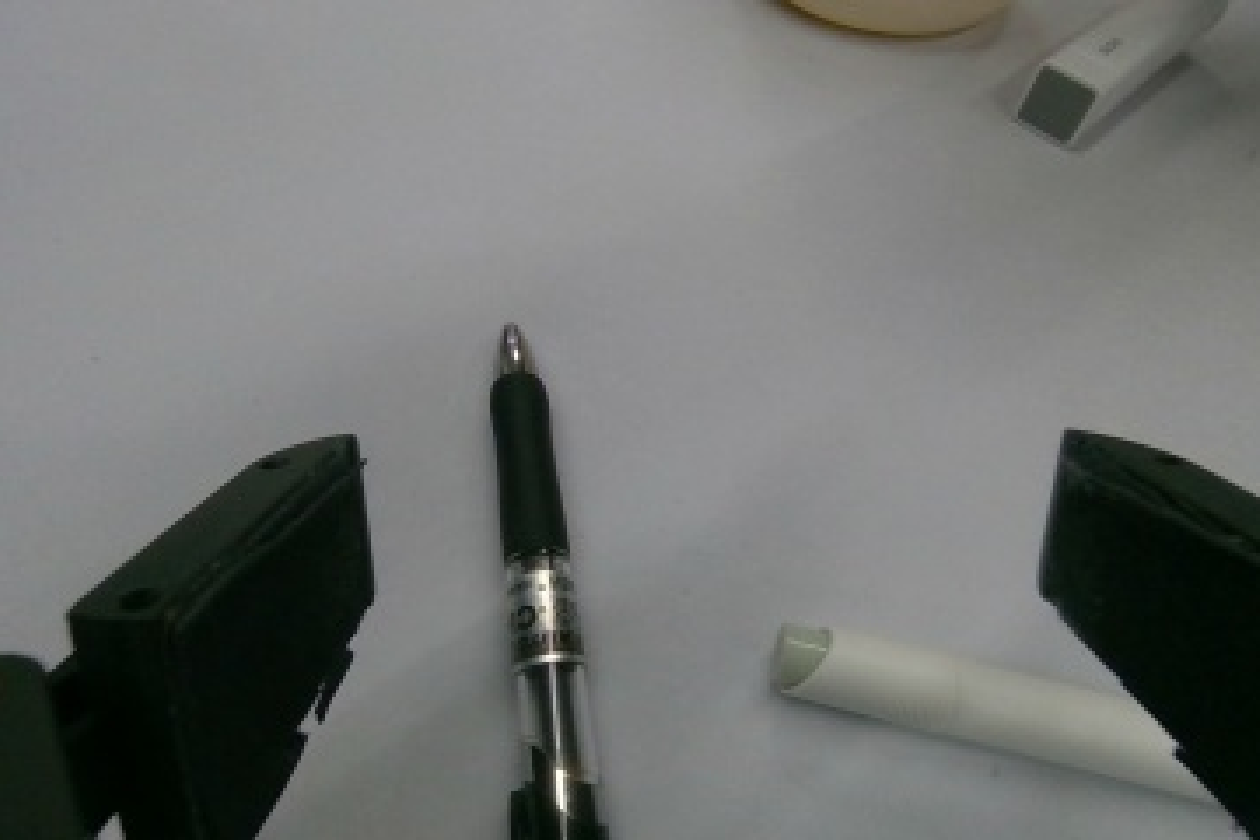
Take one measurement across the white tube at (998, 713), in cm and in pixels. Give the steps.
True size ≈ 1.3 cm
Opposite edges: (990, 747), (1009, 669)
Size in pixels = √((1009 - 990)² + (747 - 669)²) = 80 px
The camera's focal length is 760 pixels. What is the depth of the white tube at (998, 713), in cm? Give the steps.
Distance from the camera = focal length · true size / size in pixels = 760 · 1.3 / 80 = 12.3 cm
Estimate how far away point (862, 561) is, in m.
0.145
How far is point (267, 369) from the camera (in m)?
0.162
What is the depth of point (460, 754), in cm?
12.2
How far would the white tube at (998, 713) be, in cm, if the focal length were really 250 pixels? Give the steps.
Distance from the camera = focal length · true size / size in pixels = 250 · 1.3 / 80 = 4.1 cm
